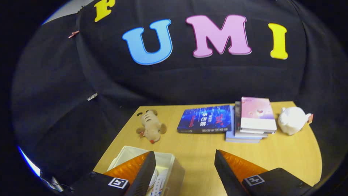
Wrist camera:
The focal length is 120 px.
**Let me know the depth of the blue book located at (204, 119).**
56.0 centimetres

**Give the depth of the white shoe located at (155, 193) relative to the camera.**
29.8 centimetres

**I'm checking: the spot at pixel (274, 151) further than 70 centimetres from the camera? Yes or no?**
no

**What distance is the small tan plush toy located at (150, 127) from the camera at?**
60.5 centimetres

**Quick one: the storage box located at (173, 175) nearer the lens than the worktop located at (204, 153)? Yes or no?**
yes

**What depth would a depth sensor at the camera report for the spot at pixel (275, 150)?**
30.7 centimetres

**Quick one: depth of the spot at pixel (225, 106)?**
59.4 centimetres

